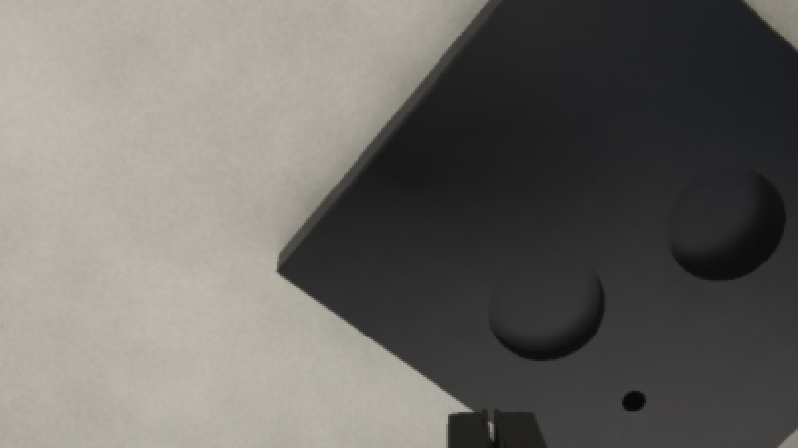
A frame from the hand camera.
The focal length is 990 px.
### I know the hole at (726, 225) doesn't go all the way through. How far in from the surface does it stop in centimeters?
0.6 cm

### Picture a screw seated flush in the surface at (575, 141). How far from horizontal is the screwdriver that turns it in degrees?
90 deg

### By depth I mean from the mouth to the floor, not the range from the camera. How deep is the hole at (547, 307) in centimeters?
0.4 cm

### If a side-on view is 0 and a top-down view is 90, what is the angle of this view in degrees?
69 deg

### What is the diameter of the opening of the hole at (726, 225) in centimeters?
2.1 cm

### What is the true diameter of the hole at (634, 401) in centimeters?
0.4 cm

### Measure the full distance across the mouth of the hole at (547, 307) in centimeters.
2.1 cm

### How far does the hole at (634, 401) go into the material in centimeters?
0.4 cm

